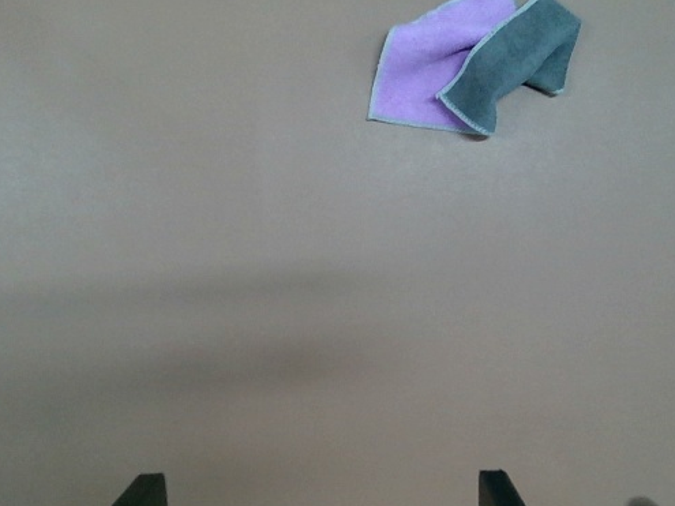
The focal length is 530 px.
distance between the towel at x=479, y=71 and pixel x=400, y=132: 0.104m
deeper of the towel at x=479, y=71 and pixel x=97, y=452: pixel x=97, y=452
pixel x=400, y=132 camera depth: 0.596m
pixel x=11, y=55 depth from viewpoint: 0.616m
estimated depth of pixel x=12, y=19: 0.612m
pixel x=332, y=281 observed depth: 0.614m
